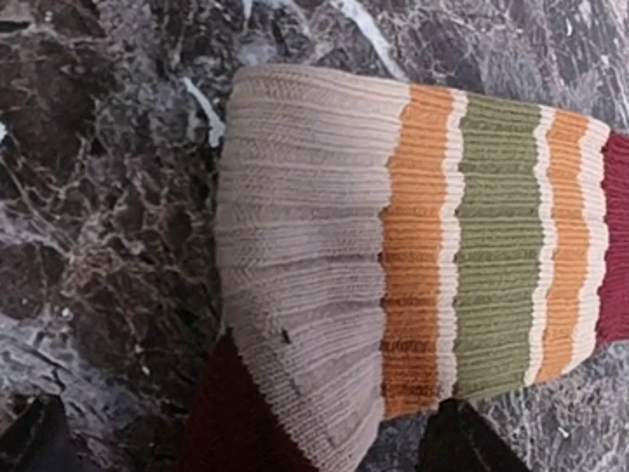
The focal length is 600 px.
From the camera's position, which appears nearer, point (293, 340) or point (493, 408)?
point (293, 340)

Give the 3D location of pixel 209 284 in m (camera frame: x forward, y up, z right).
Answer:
(0.123, -0.010, -0.022)

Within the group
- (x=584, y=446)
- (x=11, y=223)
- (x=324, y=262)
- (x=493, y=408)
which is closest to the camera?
(x=11, y=223)

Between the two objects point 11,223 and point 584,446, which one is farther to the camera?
point 584,446

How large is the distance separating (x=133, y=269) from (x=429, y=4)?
104 millimetres

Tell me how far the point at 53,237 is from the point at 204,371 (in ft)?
0.13

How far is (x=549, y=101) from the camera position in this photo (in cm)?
18.2

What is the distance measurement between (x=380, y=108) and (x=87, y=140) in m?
0.06

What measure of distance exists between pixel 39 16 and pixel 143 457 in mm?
93

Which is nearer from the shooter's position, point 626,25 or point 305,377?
point 305,377

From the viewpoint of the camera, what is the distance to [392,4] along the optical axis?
0.478 ft

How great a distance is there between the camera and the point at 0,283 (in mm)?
100

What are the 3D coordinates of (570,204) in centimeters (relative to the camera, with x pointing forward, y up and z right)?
(16.7, 0.9, 7.6)

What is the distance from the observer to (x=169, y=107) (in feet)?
0.38

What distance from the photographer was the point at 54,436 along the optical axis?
7.2cm

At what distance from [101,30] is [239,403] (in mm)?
77

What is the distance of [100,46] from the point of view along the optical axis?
0.11 m

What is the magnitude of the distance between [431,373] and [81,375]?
8.2 cm

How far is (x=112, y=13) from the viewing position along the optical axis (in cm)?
10.9

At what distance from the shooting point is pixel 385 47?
0.14m

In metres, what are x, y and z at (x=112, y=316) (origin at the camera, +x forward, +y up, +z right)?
(0.112, -0.016, -0.040)

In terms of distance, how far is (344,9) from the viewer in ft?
0.45

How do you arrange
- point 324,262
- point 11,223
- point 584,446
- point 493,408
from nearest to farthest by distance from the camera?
point 11,223 < point 324,262 < point 493,408 < point 584,446
